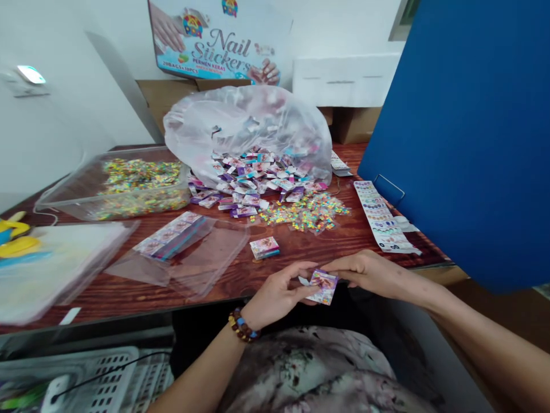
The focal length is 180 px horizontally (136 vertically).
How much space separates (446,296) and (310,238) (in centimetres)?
29.1

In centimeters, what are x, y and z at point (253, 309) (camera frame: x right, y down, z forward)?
(-3.0, 18.9, 25.3)

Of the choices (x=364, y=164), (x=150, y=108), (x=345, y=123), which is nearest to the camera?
(x=364, y=164)

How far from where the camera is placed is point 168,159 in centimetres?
80.6

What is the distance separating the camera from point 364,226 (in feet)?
1.659

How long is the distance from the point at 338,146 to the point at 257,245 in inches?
39.05

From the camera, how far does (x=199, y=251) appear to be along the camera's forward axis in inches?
18.39

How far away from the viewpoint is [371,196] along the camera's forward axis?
573 mm

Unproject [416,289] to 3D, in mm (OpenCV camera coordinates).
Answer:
(168, 131, 211)

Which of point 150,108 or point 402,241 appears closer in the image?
point 402,241

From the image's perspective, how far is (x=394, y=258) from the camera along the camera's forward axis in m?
0.419

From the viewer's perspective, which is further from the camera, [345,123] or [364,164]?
[345,123]

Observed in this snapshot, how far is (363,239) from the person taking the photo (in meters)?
0.471

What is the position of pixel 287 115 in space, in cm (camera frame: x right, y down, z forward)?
(4.6, -43.4, 64.4)

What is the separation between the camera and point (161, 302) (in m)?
0.362

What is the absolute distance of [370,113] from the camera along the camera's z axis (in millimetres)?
912

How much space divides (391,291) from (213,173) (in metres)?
0.590

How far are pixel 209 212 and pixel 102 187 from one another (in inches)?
15.87

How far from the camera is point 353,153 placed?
96.2 centimetres

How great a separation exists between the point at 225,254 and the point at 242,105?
749 mm

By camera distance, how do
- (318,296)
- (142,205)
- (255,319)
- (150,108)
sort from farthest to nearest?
(150,108), (142,205), (318,296), (255,319)

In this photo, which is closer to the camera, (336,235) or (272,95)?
(336,235)

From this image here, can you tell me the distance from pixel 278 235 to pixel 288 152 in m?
0.400
